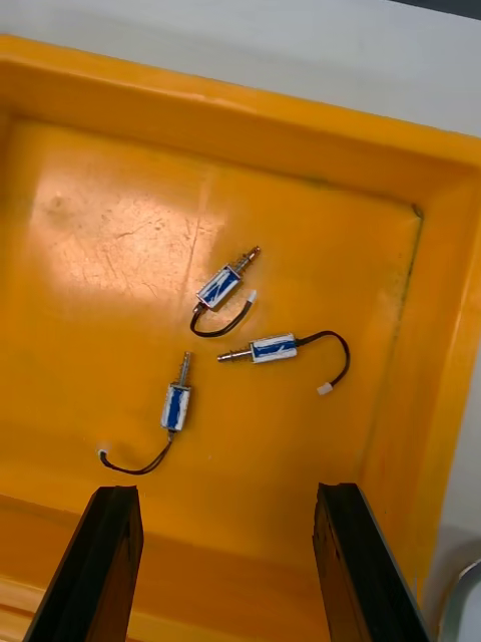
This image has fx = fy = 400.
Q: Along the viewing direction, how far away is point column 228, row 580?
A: 25.1 cm
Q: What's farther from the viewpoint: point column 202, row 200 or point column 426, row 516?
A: Point column 202, row 200
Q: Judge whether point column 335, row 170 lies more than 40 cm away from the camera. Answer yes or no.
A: No
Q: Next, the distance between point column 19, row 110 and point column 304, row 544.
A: 36.5 cm
